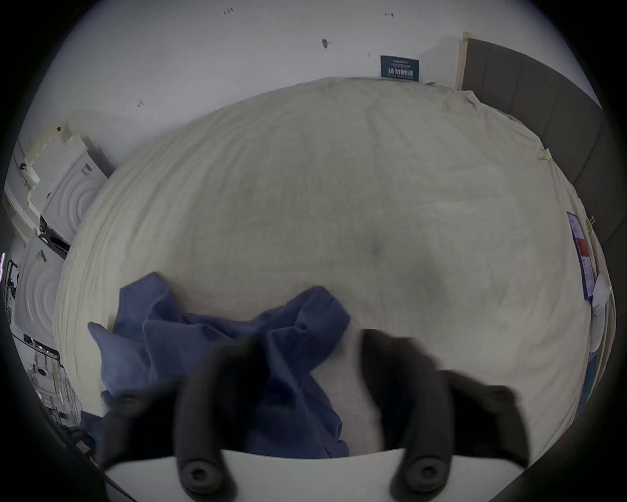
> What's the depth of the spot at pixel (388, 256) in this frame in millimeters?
146 mm
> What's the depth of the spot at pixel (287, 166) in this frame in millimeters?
220 mm
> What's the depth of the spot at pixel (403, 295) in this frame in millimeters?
129 mm
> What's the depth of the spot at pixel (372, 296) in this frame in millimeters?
133 mm
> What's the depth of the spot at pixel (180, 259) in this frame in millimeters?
178 mm
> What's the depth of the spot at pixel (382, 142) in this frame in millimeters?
222 mm
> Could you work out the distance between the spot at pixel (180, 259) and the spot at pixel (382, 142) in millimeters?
302 mm
